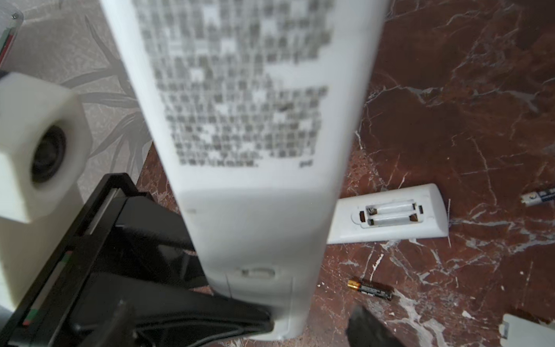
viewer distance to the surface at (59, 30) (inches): 19.4
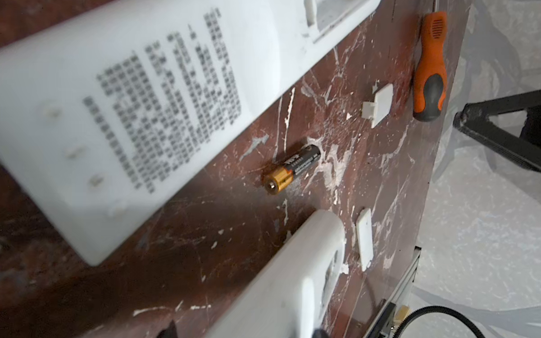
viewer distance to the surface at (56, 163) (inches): 2.4
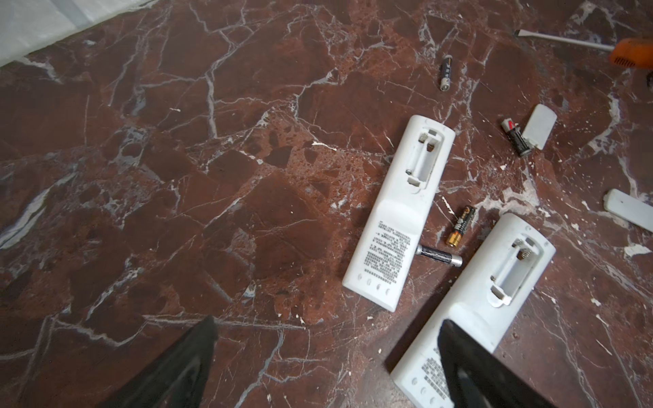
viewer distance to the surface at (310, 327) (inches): 7.9
